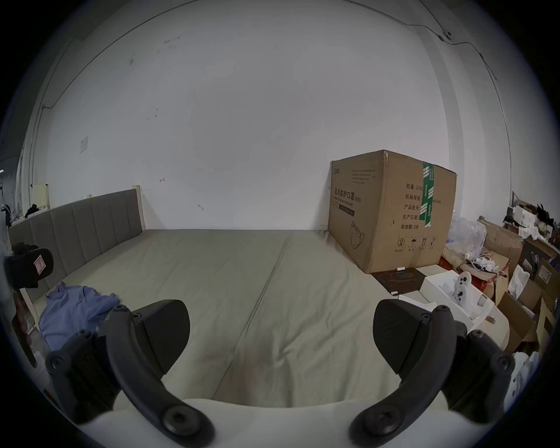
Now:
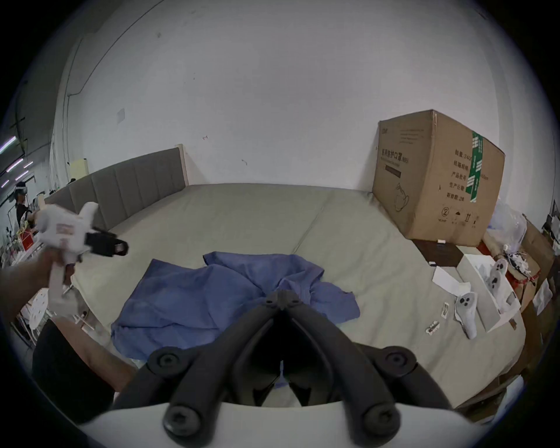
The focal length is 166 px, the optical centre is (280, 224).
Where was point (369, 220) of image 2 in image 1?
[327, 261]
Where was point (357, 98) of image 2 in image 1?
[310, 140]
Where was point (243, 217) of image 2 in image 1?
[202, 269]
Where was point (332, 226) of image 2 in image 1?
[292, 272]
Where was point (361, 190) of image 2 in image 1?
[317, 229]
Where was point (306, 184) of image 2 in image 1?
[262, 228]
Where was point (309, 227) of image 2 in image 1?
[269, 276]
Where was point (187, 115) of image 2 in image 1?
[146, 155]
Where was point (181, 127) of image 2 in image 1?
[139, 166]
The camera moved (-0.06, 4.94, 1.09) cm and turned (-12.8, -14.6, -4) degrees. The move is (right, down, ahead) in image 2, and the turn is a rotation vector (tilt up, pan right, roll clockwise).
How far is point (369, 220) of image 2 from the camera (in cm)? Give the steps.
Match in image 1: (327, 261)
Lens distortion: too large to triangulate
Estimated depth ≈ 65.6 cm
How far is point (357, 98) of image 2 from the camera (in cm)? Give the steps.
Match in image 1: (310, 140)
Lens distortion: too large to triangulate
Estimated depth ≈ 77.9 cm
